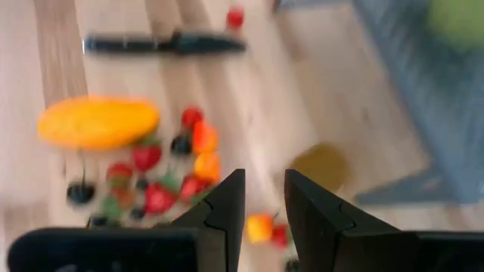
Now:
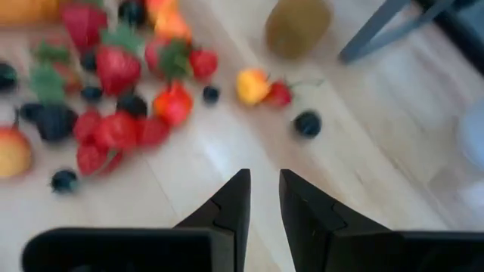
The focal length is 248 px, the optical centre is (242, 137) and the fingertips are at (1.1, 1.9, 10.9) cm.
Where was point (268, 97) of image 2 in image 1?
[273, 236]
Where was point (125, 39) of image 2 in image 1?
[168, 181]
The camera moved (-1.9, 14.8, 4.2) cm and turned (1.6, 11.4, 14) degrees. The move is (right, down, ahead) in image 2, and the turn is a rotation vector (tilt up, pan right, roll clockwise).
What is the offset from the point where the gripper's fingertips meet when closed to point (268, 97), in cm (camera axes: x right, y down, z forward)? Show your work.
In image 1: (273, 236)
Lens distortion: small
Without the rotation = (273, 236) rotated by (-1.6, -11.4, -14) degrees = (248, 238)
Parallax in y = 238 − 97 = 141 px
Pixels from centre = 238 − 137 = 101 px
Depth = (focal length × move down − pixels from centre × move ahead) ÷ parallax = (248 × 14.8 − 101 × 4.2) ÷ 141 = (3670.4 − 424.2) ÷ 141 = 3246.2 ÷ 141 = 23.0 cm
Right of the camera = (x − centre x) × depth ÷ focal length = (268 − 242) × 23.0 ÷ 248 = 2.4 cm
Down from the camera = (y − centre y) × depth ÷ focal length = (97 − 137) × 23.0 ÷ 248 = -3.7 cm
Offset = (right, down, depth) − fingertips = (2.4, -3.7, 23.0) − (1.1, 1.9, 10.9) = (1.3, -5.6, 12.1) cm
If I closed now, would that point be between the fingertips? no
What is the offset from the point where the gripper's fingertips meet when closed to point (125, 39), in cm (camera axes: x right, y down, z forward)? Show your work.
In image 1: (168, 181)
Lens distortion: small
Without the rotation = (168, 181) rotated by (-1.6, -11.4, -14) degrees = (125, 216)
Parallax in y = 216 − 39 = 177 px
Pixels from centre = 216 − 137 = 79 px
Depth = (focal length × move down − pixels from centre × move ahead) ÷ parallax = (248 × 14.8 − 79 × 4.2) ÷ 177 = (3670.4 − 331.8) ÷ 177 = 3338.6 ÷ 177 = 18.9 cm
Right of the camera = (x − centre x) × depth ÷ focal length = (125 − 242) × 18.9 ÷ 248 = -8.9 cm
Down from the camera = (y − centre y) × depth ÷ focal length = (39 − 137) × 18.9 ÷ 248 = -7.5 cm
Offset = (right, down, depth) − fingertips = (-8.9, -7.5, 18.9) − (1.1, 1.9, 10.9) = (-10.0, -9.4, 8.0) cm
If I closed now, would that point be between the fingertips? no
